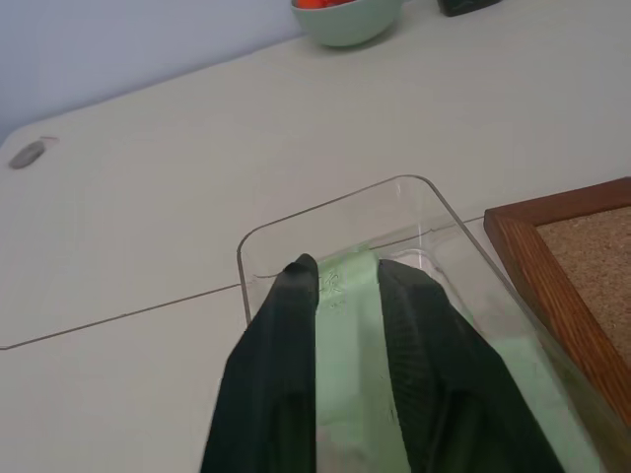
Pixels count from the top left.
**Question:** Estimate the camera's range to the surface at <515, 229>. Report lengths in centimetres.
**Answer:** In camera coordinates, the surface at <515, 229> has a depth of 20.9 centimetres.

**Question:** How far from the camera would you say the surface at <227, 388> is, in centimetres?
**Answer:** The depth of the surface at <227, 388> is 6.2 centimetres.

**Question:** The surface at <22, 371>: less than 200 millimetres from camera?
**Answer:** No

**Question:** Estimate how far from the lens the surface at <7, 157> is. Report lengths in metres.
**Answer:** The surface at <7, 157> appears at a camera distance of 0.542 metres.

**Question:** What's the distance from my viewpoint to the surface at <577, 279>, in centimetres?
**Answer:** The range from the camera to the surface at <577, 279> is 18.3 centimetres.

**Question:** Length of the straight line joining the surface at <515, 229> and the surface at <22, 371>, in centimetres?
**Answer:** Measured in 3D, the distance from the surface at <515, 229> to the surface at <22, 371> is 32.0 centimetres.

